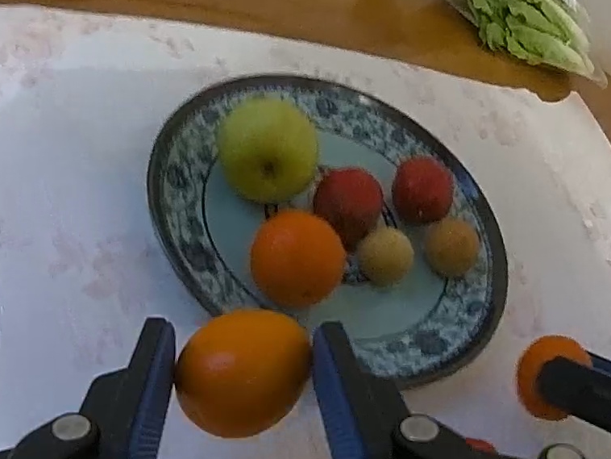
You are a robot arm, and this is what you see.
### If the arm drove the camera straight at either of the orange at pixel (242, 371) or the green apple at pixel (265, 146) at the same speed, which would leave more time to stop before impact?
the green apple

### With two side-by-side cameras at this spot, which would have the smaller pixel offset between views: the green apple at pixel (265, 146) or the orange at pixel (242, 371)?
the green apple

